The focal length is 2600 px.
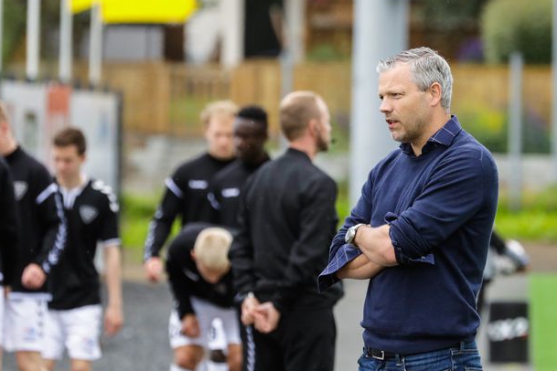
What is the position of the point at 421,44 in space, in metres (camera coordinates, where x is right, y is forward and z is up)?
(3.82, 69.56, 3.78)

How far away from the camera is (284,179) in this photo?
13.0 m

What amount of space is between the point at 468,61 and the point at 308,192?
164 ft

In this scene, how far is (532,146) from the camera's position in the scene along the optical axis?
45.1 metres

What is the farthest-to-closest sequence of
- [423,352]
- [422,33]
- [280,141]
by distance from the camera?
[422,33] > [280,141] > [423,352]

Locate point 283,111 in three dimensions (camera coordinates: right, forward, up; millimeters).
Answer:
(23, 13109, 376)

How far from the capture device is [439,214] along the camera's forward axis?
8689mm

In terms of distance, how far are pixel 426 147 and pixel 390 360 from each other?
753mm

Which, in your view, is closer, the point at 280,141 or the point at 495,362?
the point at 495,362

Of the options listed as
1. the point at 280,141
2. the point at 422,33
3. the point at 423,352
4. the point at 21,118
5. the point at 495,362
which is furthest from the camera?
the point at 422,33

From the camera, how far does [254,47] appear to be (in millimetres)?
73802

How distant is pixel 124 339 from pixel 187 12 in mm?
13770

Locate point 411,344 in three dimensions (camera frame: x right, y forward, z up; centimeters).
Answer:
(45, 889, -54)

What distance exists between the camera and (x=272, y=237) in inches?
513

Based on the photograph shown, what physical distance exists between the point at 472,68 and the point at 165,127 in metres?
6.01

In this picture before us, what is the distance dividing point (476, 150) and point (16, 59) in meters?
49.4

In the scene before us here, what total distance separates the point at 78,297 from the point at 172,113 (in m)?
33.2

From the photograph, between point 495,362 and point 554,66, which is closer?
point 495,362

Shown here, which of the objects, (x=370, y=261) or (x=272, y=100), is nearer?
(x=370, y=261)

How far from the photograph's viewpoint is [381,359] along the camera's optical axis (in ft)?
29.8

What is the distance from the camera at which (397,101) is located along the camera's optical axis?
9000mm

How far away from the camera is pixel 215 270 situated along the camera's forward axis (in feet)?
48.4

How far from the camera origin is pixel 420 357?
8901 mm
